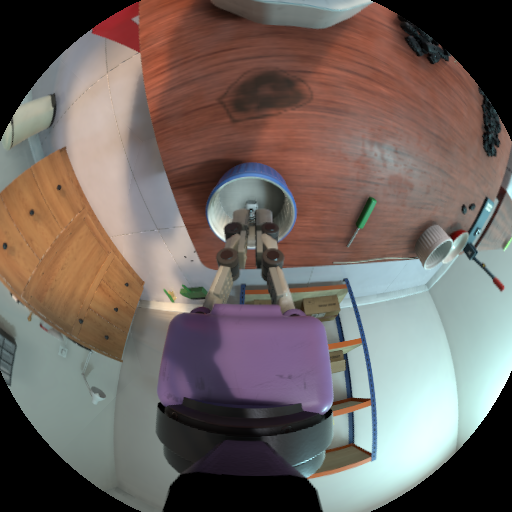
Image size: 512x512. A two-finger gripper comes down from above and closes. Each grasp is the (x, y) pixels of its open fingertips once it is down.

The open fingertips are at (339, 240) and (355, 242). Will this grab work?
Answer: No

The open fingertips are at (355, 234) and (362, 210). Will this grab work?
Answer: No

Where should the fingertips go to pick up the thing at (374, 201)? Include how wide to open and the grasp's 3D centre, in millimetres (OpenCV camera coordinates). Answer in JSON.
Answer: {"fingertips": [[350, 218], [370, 221]], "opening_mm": 39, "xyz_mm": [151, -52, 207]}

